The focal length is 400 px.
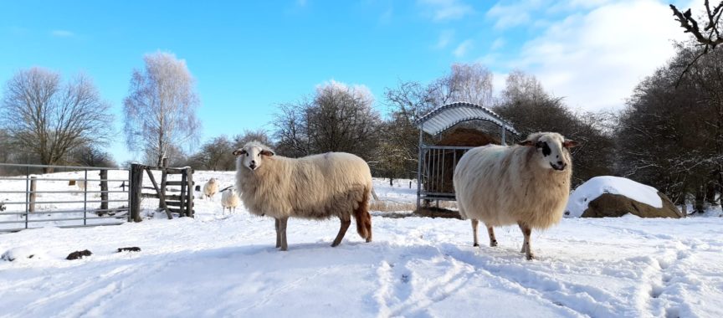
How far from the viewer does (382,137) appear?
24.4 m

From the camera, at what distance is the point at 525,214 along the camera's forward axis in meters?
5.13

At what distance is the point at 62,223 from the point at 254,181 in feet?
34.3

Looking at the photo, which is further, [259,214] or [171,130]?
[171,130]

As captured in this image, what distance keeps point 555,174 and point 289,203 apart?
3.74m

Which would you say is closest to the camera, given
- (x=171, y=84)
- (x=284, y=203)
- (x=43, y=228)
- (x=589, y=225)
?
(x=284, y=203)

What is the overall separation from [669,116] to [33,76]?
4434 cm

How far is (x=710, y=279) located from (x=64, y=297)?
21.7 ft

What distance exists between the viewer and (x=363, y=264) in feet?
15.7

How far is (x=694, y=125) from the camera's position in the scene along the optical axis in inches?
747

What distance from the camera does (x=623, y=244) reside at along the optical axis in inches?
251

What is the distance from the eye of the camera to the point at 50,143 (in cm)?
3381

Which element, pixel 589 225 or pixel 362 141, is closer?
pixel 589 225

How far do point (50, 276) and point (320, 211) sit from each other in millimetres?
3710

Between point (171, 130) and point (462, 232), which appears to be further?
point (171, 130)

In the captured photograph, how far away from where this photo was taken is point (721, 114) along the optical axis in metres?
18.2

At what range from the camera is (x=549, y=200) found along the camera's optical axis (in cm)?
511

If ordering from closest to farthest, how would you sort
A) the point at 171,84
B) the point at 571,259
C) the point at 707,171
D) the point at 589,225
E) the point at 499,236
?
the point at 571,259 < the point at 499,236 < the point at 589,225 < the point at 707,171 < the point at 171,84

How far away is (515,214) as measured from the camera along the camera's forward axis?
5.17 meters

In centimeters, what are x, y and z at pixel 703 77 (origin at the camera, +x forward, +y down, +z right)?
(1917, -390, 1633)

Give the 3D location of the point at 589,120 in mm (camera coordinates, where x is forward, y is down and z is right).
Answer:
(26891, -2607, 15280)

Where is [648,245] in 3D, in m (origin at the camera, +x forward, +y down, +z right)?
(6.23, 1.34, 4.46)

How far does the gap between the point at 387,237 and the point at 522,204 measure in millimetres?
2760
